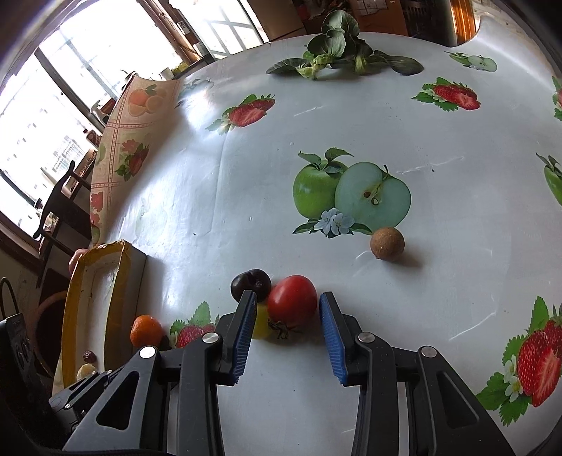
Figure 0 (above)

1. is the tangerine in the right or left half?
left
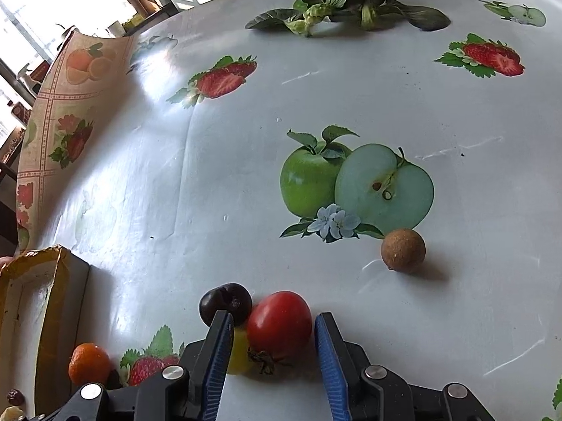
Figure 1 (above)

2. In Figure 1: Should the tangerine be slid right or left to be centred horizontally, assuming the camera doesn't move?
right
